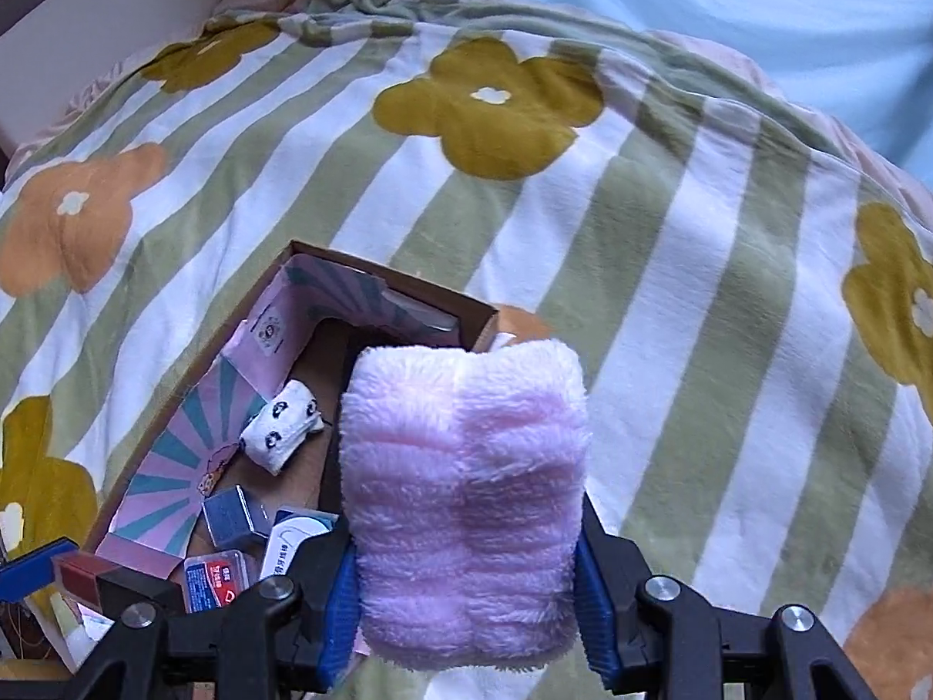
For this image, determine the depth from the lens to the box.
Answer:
0.327m
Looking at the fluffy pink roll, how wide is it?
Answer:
0.048m
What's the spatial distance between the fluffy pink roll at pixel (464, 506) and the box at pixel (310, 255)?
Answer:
0.286m
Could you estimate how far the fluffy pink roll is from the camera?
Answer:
0.089m
